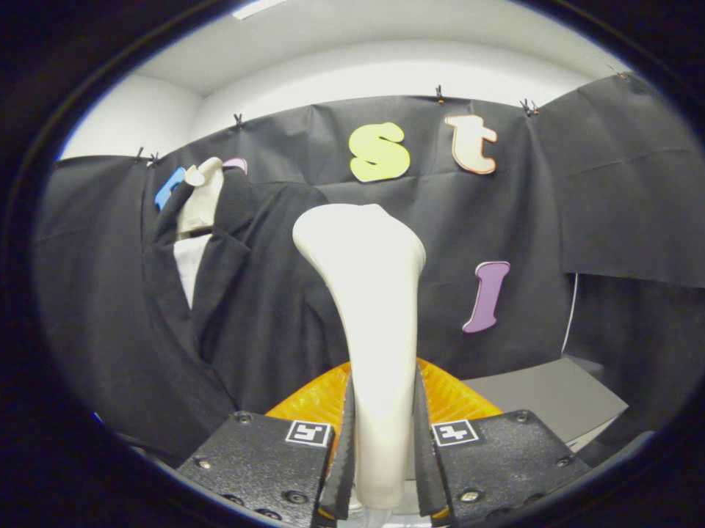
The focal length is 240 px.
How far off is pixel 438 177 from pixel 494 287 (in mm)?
473

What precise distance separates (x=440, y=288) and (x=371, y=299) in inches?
25.34

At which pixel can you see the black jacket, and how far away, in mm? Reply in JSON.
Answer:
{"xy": [234, 308], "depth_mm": 287}

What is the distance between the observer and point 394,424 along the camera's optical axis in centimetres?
9.1

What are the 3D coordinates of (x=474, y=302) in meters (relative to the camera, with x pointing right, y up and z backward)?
(0.413, -0.153, -0.726)

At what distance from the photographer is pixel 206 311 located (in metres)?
0.280

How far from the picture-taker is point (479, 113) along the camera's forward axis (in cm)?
59.4

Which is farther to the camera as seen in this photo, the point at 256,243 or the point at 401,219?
the point at 401,219

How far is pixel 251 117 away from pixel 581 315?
5.238 ft

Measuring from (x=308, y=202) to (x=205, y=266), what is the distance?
17.7cm

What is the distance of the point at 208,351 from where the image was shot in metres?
0.281

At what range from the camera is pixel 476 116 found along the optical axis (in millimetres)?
591

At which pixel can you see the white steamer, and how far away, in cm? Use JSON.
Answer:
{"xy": [369, 293], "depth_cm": 12.7}

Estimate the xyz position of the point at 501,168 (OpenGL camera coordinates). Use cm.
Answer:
(48.8, 38.3, -62.2)

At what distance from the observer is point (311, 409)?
83mm

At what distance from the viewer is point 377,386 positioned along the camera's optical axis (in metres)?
0.103

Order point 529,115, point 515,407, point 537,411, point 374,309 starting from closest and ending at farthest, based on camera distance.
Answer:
point 374,309, point 537,411, point 515,407, point 529,115

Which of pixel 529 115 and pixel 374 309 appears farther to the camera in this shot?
pixel 529 115

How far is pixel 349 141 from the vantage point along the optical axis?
68.7cm
